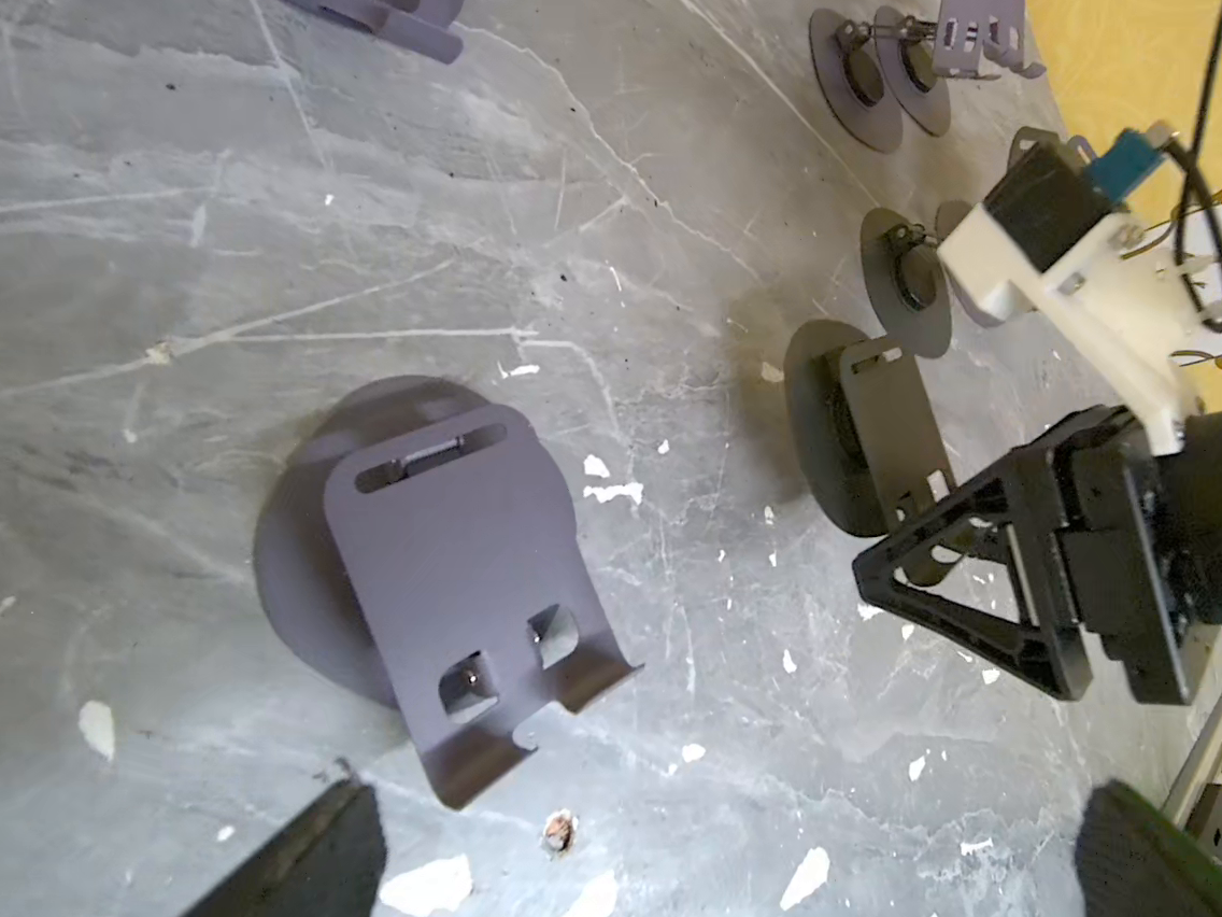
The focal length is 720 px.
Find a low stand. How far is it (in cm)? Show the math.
Location: (464, 593)
Edges: (319, 424), (546, 706)
Apparent size = sqrt((546 - 319)^2 + (706 - 424)^2) = 362 px
Actual size: about 9.1 cm
Depth = focal length * actual size / apparent size = 720 * 9.1 / 362 = 18.1 cm
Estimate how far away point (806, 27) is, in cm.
40.6
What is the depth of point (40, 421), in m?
0.153
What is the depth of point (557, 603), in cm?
20.2
